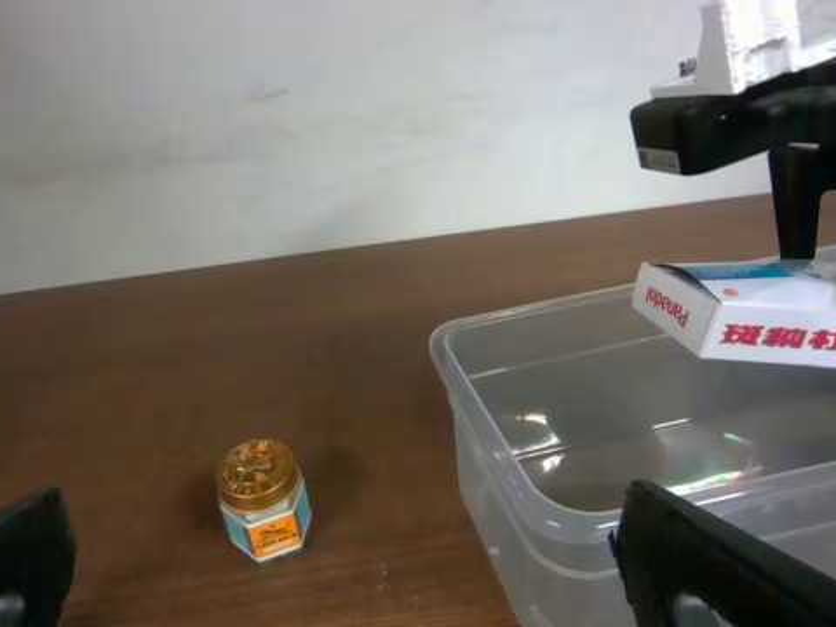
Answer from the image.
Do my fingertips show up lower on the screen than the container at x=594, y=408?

yes

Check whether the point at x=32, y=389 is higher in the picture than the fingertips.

yes

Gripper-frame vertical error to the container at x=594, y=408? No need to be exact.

0.12 meters down

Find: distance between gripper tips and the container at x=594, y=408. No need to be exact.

0.27 meters

